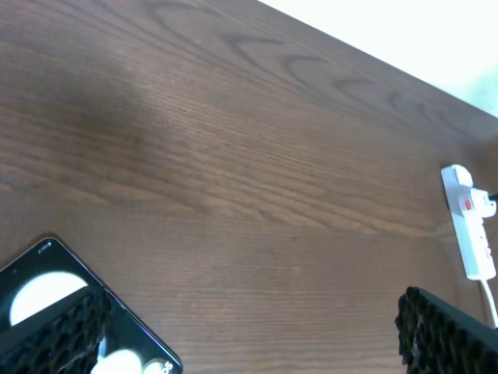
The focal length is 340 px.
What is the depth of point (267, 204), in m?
0.40
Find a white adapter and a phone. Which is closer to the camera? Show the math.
White adapter: at (472, 207), depth ≈ 56.2 cm
Phone: at (48, 273), depth ≈ 26.4 cm
Depths: 26.4 < 56.2
Closer: phone
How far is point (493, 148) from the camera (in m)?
0.80
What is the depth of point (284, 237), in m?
0.40
